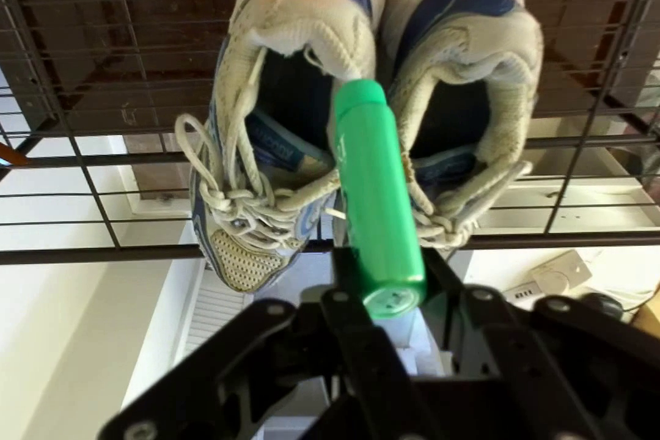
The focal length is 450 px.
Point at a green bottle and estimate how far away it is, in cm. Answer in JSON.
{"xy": [382, 195], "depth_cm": 15.7}
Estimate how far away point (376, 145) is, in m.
0.17
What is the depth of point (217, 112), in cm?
24.0
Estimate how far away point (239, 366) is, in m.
0.10
